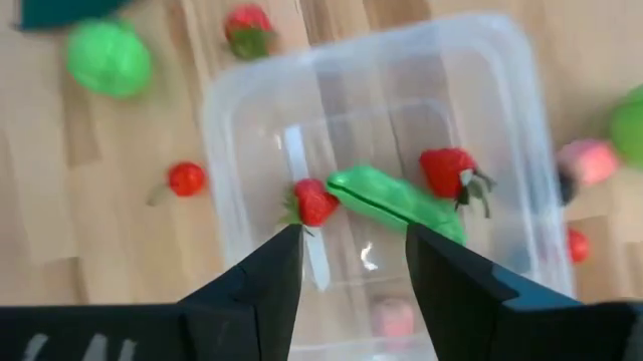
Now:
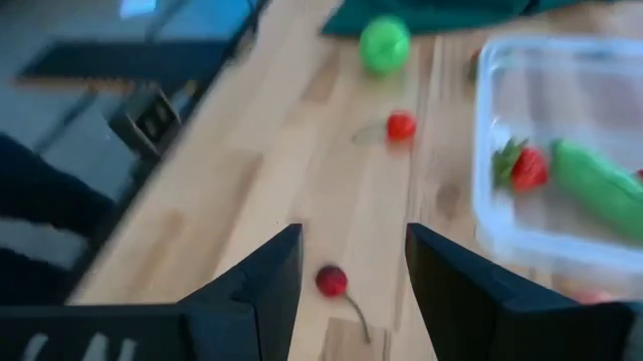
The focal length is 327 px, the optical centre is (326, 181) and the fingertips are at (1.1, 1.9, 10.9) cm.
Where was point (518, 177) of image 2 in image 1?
[307, 219]
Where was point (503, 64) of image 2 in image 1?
[245, 92]
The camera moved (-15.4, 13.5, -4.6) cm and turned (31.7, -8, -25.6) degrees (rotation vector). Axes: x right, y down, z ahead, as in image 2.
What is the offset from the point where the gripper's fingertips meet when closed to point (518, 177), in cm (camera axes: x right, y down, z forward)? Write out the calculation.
Match in image 1: (307, 219)
Lens distortion: small
Without the rotation = (307, 219) rotated by (-31.7, 8, 25.6) degrees = (288, 426)
Parallax in y = 426 - 177 = 249 px
Pixels from centre = 426 - 181 = 245 px
Depth = (focal length · move down - pixels from centre · move ahead) / parallax = (327 · 13.5 - 245 · (-4.6)) / 249 = (4414.5 - (-1127)) / 249 = 5541.5 / 249 = 22.3 cm
Right of the camera ≈ 13.3 cm
Down from the camera ≈ -0.2 cm
Offset = (right, down, depth) - fingertips = (13.3, -0.2, 22.3) - (1.1, 1.9, 10.9) = (12.2, -2.1, 11.4) cm
If I closed now, would that point be between the fingertips? no
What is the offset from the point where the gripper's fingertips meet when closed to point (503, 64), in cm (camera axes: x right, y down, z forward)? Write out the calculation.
Match in image 1: (245, 92)
Lens distortion: small
Without the rotation = (245, 92) rotated by (-31.7, 8, 25.6) degrees = (297, 256)
Parallax in x = 297 - 503 = -206 px
Pixels from centre = 297 - 326 = -29 px
Depth = (focal length · move right - pixels from centre · move ahead) / parallax = (327 · (-15.4) - (-29) · (-4.6)) / (-206) = (-5035.8 - 133.4) / (-206) = -5169.2 / (-206) = 25.1 cm
Right of the camera ≈ 13.7 cm
Down from the camera ≈ -9.1 cm
Offset = (right, down, depth) - fingertips = (13.7, -9.1, 25.1) - (1.1, 1.9, 10.9) = (12.6, -11.0, 14.2) cm
If I closed now, would that point be between the fingertips? no
